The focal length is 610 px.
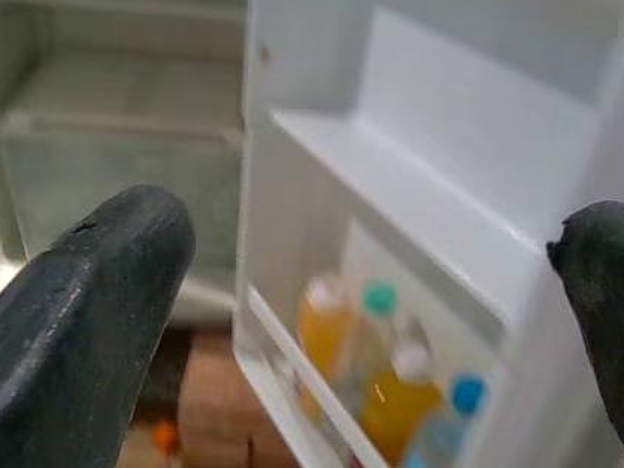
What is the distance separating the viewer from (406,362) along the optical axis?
493mm

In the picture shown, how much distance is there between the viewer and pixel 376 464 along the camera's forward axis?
506mm

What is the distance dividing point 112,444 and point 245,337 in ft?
2.063

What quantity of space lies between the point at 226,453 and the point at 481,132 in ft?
2.007

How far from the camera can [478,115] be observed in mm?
416

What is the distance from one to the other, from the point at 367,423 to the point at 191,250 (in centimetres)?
45.1

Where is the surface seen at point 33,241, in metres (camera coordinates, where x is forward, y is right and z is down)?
(0.859, -0.391, 0.010)

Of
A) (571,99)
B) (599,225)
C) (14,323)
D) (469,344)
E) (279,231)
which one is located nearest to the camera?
(14,323)

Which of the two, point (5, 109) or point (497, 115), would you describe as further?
point (5, 109)

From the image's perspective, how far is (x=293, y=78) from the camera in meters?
0.521

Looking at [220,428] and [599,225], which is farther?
[220,428]

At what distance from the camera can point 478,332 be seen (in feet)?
1.420

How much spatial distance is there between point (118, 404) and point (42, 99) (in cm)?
80.8

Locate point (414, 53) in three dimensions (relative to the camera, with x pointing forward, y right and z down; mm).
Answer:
(464, 81, -142)

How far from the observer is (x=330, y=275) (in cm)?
62.0

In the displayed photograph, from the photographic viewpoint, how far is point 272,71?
51.7cm

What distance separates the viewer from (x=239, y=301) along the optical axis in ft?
2.194

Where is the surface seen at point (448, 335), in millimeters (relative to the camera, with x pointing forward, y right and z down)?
(461, 105, 77)

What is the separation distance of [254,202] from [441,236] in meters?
0.239

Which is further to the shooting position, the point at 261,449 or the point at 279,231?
the point at 261,449

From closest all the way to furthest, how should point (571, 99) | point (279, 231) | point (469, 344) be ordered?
point (571, 99) < point (469, 344) < point (279, 231)

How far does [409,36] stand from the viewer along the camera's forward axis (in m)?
0.464

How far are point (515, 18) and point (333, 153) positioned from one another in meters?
0.178
